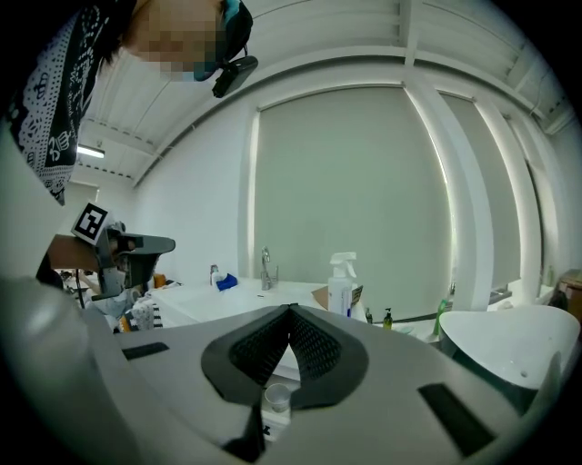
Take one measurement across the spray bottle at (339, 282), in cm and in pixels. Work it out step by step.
Actual span ≈ 5.8 cm
Edge pixels: (328, 282), (352, 284)
Span in pixels = sqrt((352 - 328)^2 + (284 - 282)^2) = 24 px
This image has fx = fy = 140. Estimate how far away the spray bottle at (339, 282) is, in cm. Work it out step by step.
Depth = focal length * actual span / span in pixels = 140 * 5.8 / 24 = 33.8 cm
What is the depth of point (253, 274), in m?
1.105
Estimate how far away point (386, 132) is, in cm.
80.6
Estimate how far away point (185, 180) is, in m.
1.315
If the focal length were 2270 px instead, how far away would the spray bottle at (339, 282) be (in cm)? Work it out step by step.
Depth = focal length * actual span / span in pixels = 2270 * 5.8 / 24 = 548.6 cm
